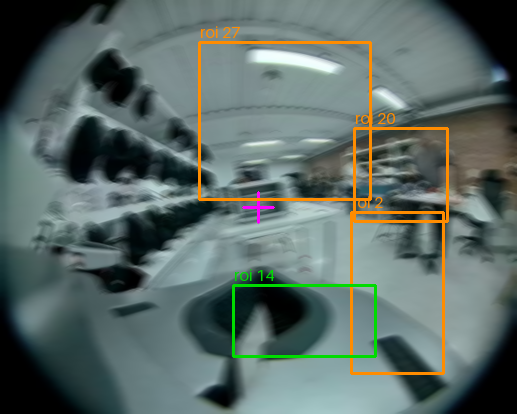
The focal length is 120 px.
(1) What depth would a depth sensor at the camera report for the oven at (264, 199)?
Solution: around 0.85 meters
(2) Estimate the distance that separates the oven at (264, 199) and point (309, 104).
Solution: around 3.21 meters
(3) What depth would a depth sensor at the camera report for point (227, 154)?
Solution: around 4.89 meters
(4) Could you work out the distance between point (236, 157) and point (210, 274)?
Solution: around 4.64 meters
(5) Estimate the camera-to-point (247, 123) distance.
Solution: around 3.07 meters
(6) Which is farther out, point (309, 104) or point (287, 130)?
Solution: point (287, 130)
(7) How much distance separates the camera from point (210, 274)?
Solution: around 1.45 meters
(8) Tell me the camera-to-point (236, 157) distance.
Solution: around 4.93 meters
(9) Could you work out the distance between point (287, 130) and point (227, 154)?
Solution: around 2.63 meters
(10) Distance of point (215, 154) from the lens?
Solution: around 4.79 meters
